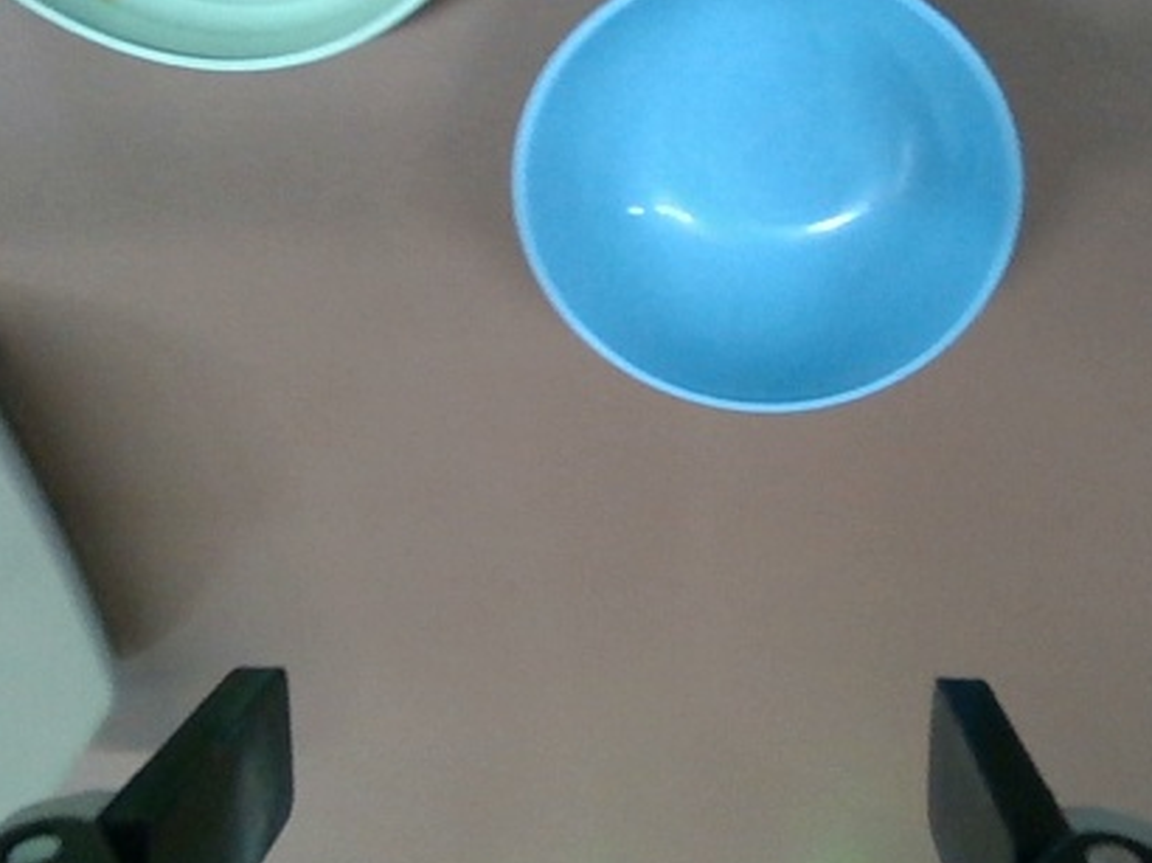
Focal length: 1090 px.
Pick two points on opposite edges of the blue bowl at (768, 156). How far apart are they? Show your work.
True span ≈ 13.3 cm
Opposite edges: (512, 179), (1021, 179)
Span in pixels = 1021 − 512 = 509 px
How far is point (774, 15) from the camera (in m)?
0.29
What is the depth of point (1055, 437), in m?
0.39
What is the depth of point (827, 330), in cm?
33.3
